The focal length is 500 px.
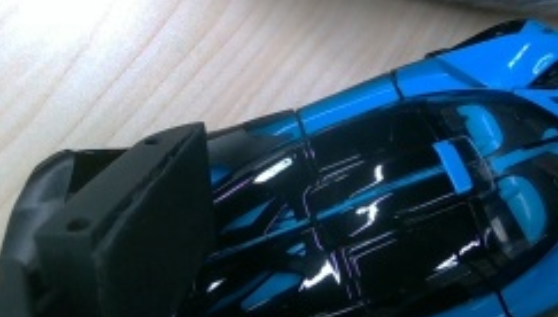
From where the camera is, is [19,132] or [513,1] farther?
[19,132]

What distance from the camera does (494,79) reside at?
0.361 feet

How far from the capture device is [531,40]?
0.110 m

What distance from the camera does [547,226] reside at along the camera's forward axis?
0.095m

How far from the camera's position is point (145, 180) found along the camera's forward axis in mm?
76

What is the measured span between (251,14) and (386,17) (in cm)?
4.4

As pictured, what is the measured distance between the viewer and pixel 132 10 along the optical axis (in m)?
0.172

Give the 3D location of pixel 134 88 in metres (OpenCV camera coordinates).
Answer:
(-0.043, -0.022, 0.159)

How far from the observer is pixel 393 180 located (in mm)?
89

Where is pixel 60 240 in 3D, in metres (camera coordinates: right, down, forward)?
(-0.025, 0.009, 0.065)

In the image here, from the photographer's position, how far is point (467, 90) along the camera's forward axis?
109mm

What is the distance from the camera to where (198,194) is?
0.088 metres

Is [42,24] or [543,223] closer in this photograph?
[543,223]

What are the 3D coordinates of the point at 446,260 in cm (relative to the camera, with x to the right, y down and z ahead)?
(3.3, 2.0, 9.5)

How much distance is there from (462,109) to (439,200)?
24mm

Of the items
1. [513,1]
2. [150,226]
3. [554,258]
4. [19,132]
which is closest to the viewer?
[150,226]

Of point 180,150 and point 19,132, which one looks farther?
point 19,132

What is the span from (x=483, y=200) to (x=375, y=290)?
2.8 cm

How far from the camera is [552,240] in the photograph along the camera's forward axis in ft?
0.311

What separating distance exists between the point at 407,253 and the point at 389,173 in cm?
1.7

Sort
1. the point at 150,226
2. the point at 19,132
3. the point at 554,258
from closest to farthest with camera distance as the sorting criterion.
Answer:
the point at 150,226
the point at 554,258
the point at 19,132

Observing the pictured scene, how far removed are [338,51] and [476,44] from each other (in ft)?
0.155

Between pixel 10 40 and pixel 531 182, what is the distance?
0.540 feet
